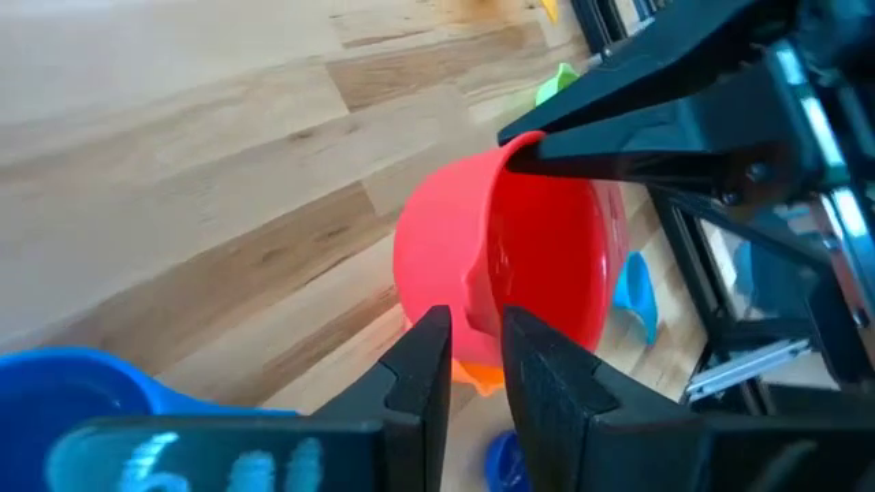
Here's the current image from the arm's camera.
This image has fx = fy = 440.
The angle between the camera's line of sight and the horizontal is 50 deg.
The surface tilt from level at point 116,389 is 73 deg.
